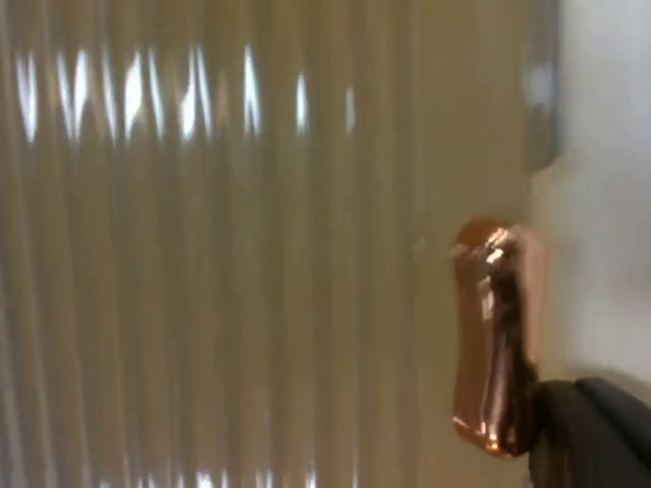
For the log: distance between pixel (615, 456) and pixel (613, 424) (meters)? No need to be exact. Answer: 0.01 meters
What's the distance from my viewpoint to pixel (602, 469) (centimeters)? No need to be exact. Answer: 9 centimeters
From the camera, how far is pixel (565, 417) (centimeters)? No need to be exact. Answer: 10 centimeters
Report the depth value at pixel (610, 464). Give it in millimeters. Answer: 86 millimeters
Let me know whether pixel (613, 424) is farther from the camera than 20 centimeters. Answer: Nope
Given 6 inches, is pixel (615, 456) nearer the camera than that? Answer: Yep
